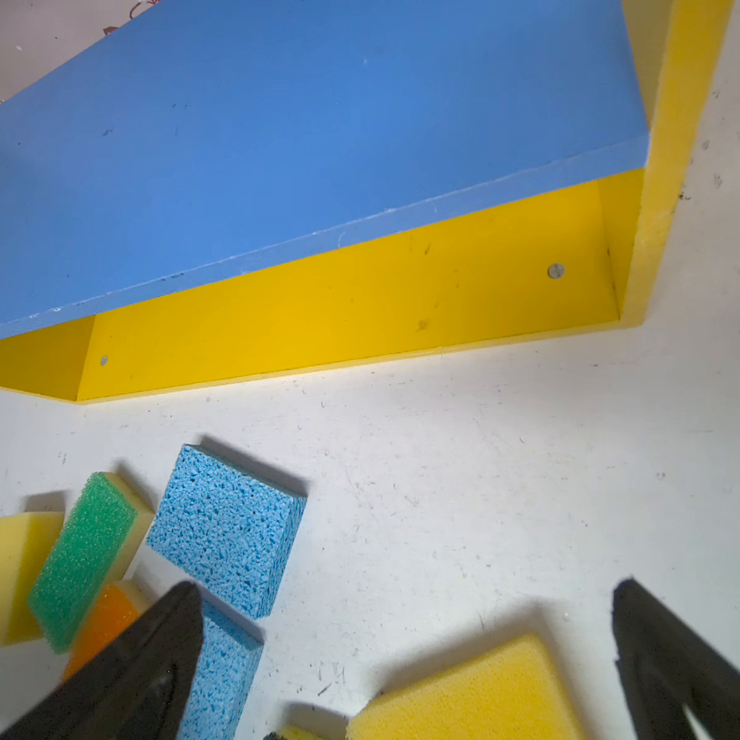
If things can only be pushed rightward in the camera's view, which of the blue sponge at (x=226, y=520) or the yellow sponge at (x=16, y=541) should be pushed to widen the gap between them?
Answer: The blue sponge.
If paper is unrolled rightward across the image from beyond both, which of the yellow sponge at (x=16, y=541) or the blue sponge at (x=226, y=520) vanishes under it second?
Answer: The blue sponge.
Suppose the lens faces south horizontally: is the blue board at (x=246, y=137) more to the east or west of the image centre?
Answer: East.
Does the left side of the frame lie nearer to the blue board at (x=246, y=137) than the right side does?
Answer: Yes.
